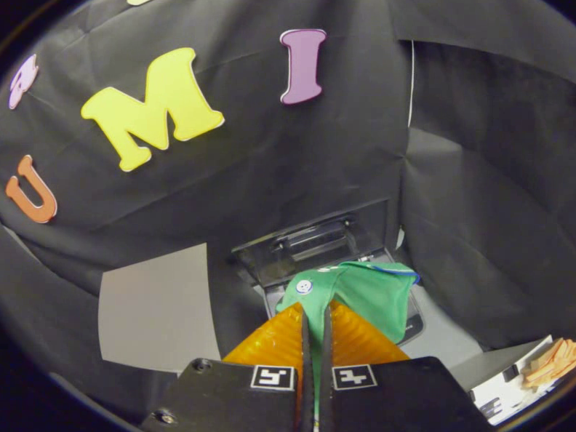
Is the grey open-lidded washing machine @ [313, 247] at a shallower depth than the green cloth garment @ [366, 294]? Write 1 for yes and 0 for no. 0
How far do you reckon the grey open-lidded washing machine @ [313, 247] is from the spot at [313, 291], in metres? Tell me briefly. The grey open-lidded washing machine @ [313, 247] and the spot at [313, 291] are 0.414 m apart.
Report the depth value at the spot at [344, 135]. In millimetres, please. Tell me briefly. The z-distance from the camera to the spot at [344, 135] is 747 mm.
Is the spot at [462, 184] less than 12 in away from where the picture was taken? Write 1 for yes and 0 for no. 0
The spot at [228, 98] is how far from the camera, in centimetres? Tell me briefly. The camera is separated from the spot at [228, 98] by 55.6 cm.
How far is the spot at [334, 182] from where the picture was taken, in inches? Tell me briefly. The spot at [334, 182] sits 36.3 in from the camera.
